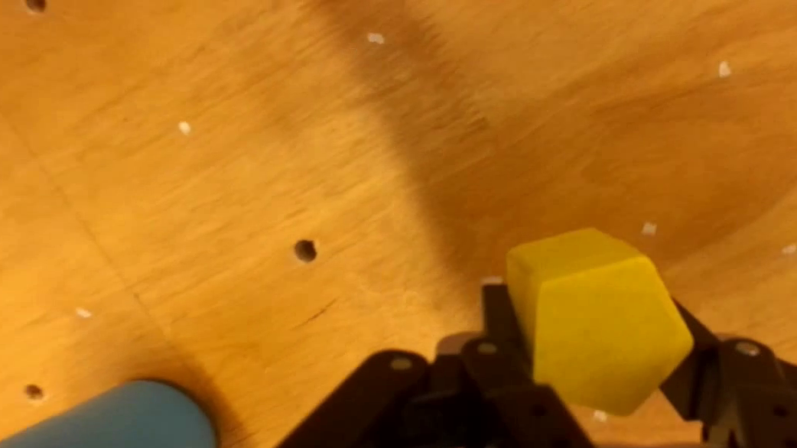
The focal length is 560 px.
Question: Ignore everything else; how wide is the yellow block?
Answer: About 35 millimetres

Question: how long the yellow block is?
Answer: About 50 millimetres

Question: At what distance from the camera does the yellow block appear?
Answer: About 131 millimetres

